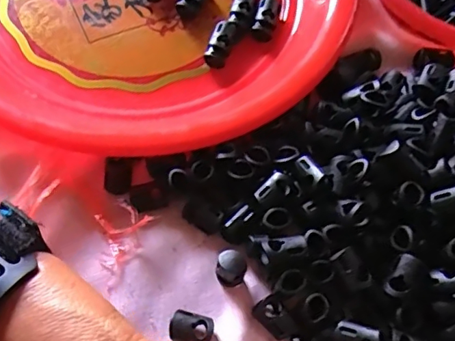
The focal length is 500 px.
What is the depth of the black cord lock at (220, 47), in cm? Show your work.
Endpoints: (232, 21), (209, 67)
Physical span ≈ 3.0 cm
Apparent span = √((232 − 209)² + (67 − 21)²) = 51 px
Depth = focal length × physical span / apparent span = 500 × 3.0 / 51 = 29.4 cm
